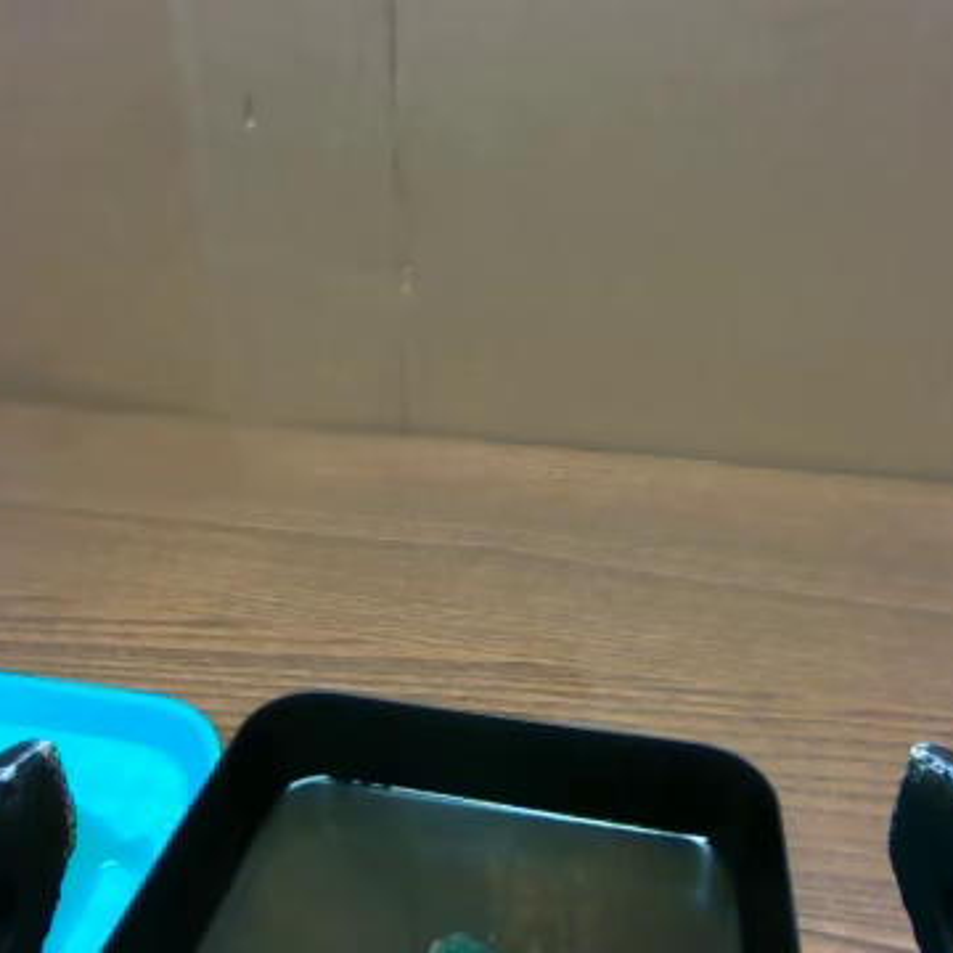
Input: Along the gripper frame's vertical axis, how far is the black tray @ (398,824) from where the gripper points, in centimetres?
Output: 17.8 cm down
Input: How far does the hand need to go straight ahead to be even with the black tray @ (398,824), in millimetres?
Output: Around 161 mm
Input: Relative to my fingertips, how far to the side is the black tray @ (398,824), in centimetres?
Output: 3.0 cm left
